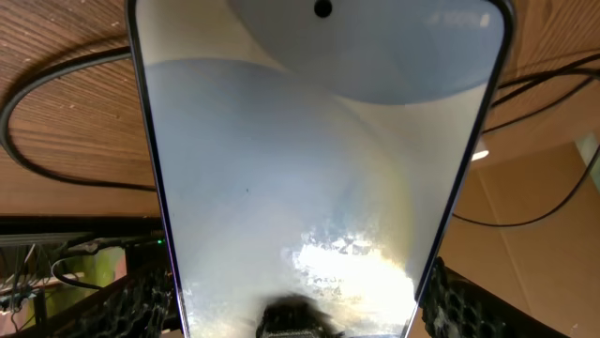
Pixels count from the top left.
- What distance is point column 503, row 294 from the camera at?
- The range from the camera to point column 503, row 294 is 751 mm.
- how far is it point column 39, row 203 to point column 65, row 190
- The direct distance between point column 39, row 203 and point column 65, row 190 works out to 43 mm.
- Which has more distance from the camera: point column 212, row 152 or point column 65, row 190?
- Of point column 65, row 190 and point column 212, row 152, the more distant from the viewpoint is point column 65, row 190.
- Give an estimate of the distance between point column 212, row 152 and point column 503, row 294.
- The Euclidean distance from point column 212, row 152 to point column 503, row 294 measures 917 mm.
